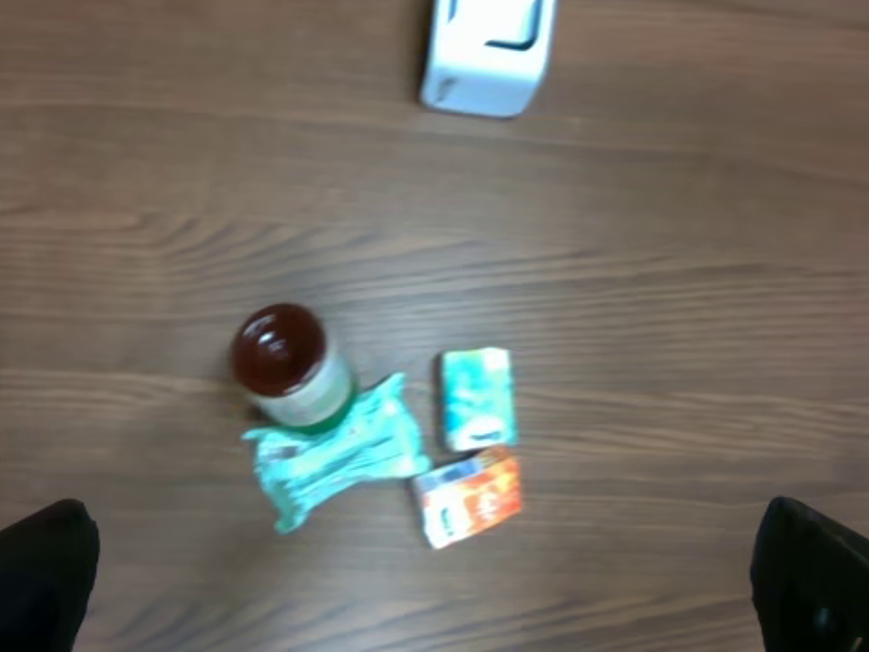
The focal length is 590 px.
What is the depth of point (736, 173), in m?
0.540
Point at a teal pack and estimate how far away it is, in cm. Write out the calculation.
Position in the image: (308, 463)
Edges: (260, 485), (416, 423)
Apparent span = √((416 - 260)² + (485 - 423)²) = 168 px
Real span ≈ 12.1 cm
Distance from the camera = focal length × real span / apparent span = 590 × 12.1 / 168 = 42.5 cm
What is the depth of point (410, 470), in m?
0.424
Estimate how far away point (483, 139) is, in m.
0.506
